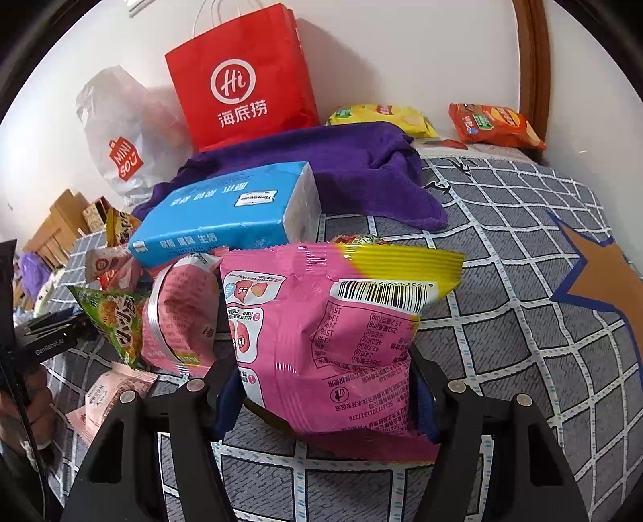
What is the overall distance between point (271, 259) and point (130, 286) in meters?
0.15

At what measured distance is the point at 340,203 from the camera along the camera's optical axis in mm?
215

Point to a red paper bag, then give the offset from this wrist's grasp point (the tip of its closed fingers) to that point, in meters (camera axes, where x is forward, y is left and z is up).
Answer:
[241, 80], offset (0.167, 0.139, 0.349)

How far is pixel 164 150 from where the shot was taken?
362 millimetres

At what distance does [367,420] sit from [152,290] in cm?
13.1

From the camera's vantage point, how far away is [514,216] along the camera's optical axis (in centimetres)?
17.9

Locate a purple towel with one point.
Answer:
(354,169)

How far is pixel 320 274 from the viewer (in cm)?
9.0

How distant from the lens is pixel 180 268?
0.13 m

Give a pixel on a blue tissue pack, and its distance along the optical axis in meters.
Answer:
(225,217), 0.144 meters

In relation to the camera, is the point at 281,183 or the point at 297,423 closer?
the point at 297,423

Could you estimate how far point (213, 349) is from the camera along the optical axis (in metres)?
0.14

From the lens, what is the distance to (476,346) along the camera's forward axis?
11.5 centimetres

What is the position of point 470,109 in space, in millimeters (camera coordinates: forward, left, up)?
(329, -270, 307)

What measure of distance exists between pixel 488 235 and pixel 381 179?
9.9 cm

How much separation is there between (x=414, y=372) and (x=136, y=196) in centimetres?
60.2

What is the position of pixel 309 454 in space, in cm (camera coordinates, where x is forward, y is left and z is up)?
(8.8, 0.8, -8.0)

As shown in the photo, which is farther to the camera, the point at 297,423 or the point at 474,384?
the point at 474,384

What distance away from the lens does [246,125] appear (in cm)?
35.7

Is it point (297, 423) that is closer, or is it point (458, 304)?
point (297, 423)
